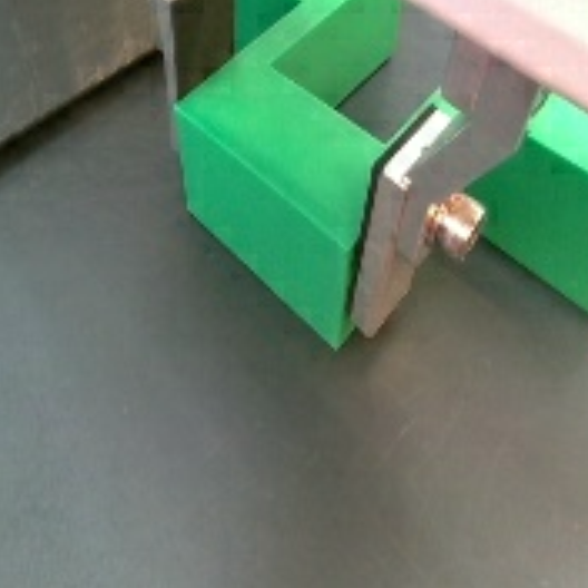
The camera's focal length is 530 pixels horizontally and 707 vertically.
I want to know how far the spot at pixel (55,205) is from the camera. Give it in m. 0.17 m
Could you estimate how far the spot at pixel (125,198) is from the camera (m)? 0.17 m
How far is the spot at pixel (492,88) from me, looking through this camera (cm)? 10 cm
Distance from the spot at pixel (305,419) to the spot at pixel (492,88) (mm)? 70 mm
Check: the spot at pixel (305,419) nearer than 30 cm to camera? yes
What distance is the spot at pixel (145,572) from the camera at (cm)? 11 cm
